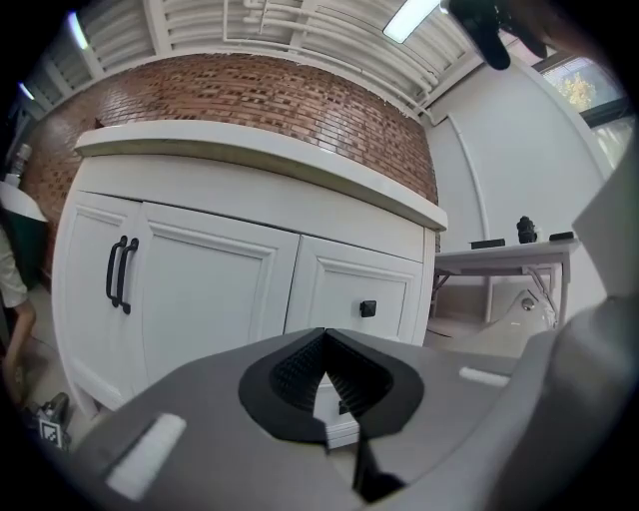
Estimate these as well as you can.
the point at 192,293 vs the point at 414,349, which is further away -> The point at 192,293
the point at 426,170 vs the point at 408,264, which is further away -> The point at 426,170
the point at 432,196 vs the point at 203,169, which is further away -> The point at 432,196
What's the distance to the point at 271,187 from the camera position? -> 22.4 centimetres
